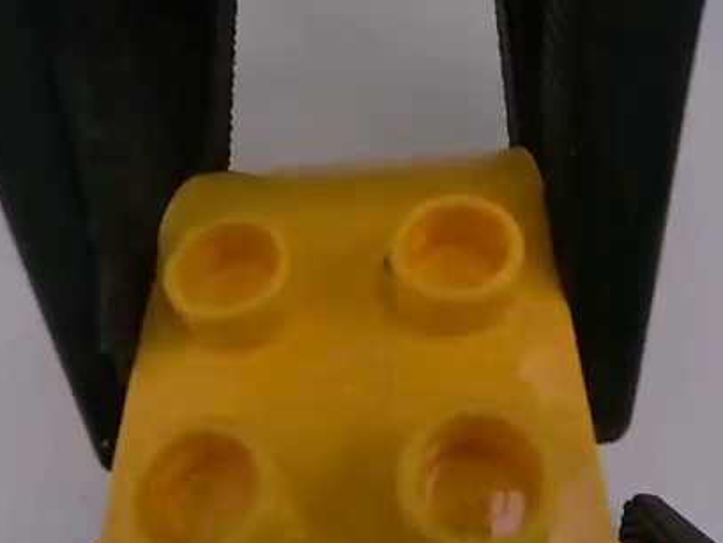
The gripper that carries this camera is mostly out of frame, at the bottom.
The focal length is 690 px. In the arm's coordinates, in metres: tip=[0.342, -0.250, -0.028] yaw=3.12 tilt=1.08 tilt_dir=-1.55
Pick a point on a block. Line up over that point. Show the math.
Block: at (349, 390)
Where the gripper would land: (402, 540)
Error right in the picture ≈ 0.000 m
Error up in the picture ≈ -0.002 m
Picture right, in the arm's axes = (cos(yaw), sin(yaw)) = (cos(3.12), sin(3.12)) = (-1.000, 0.022)
Picture up, in the arm's axes = (-sin(yaw), cos(yaw)) = (-0.022, -1.000)
Move = error right × picture right + error up × picture up = 0.000 × (-1.000, 0.022) + (-0.002) × (-0.022, -1.000) = (0.000, 0.002) m
Goal = tip + move = (0.342, -0.250) + (0.000, 0.002) = (0.342, -0.248) m
Length of the move = √(0.000² + 0.002²) = 0.002 m
Lined up before moving (within 0.02 m)? 0.002 < 0.02, so yes
